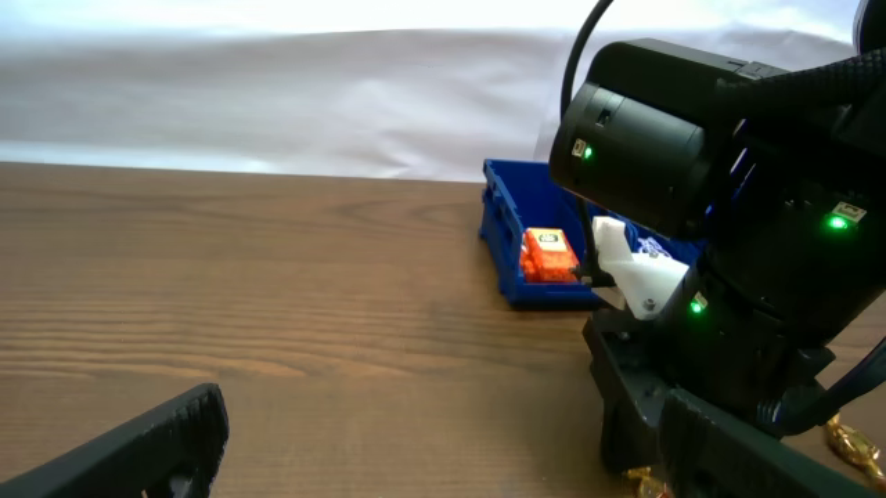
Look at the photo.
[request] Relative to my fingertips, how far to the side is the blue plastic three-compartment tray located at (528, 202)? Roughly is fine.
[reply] right by 3 in
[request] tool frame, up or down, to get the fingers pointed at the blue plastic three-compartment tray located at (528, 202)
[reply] down
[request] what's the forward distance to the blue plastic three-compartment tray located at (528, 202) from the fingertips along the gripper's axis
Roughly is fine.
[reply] about 16 in
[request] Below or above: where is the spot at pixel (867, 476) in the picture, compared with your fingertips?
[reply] below
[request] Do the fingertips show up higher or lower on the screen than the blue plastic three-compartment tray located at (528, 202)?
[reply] lower
